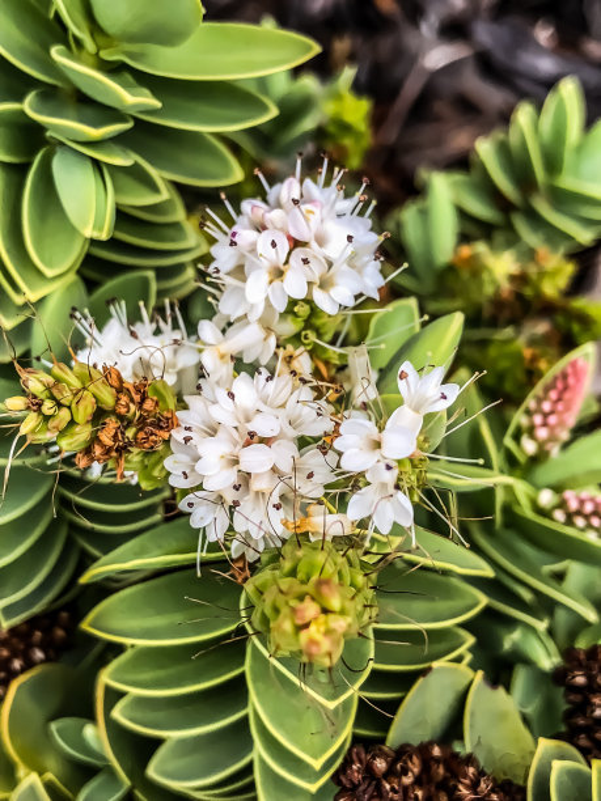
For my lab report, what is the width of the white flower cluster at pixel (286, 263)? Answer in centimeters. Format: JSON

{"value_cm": 2.0}

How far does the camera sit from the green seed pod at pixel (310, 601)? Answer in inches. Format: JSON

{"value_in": 5.0}

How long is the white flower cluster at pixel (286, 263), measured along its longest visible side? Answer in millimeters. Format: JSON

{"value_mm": 30}

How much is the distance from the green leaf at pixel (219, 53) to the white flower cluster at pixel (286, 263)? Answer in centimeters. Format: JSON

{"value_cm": 3.9}

